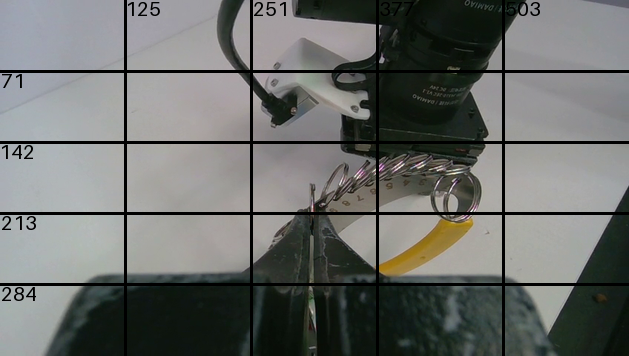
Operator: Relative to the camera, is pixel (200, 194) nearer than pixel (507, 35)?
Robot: Yes
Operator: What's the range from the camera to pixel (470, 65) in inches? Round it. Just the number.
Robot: 7
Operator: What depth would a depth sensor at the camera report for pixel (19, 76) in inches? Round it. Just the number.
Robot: 19
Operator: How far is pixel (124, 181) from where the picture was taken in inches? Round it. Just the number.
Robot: 14
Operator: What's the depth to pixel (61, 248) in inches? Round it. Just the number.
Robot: 12
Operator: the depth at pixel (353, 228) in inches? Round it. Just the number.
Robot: 12
